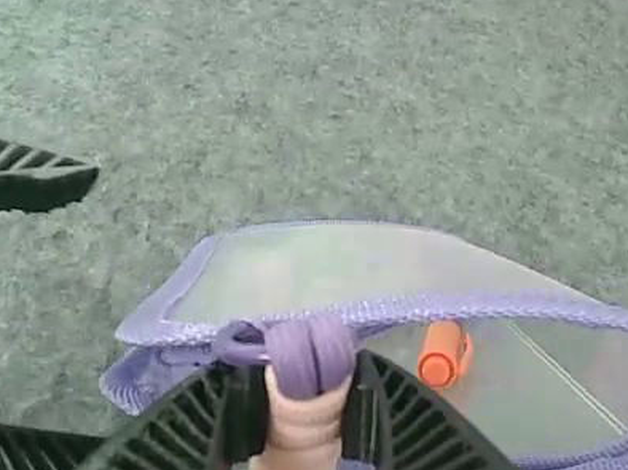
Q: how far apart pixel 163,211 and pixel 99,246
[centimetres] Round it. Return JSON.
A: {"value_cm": 3}
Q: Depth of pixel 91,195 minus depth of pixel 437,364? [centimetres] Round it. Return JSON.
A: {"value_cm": 5}
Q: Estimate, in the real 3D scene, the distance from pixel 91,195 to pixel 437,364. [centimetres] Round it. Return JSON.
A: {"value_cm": 18}
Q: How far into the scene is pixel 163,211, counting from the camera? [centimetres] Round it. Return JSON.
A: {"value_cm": 34}
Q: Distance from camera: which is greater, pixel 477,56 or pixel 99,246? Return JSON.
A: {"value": "pixel 477,56"}
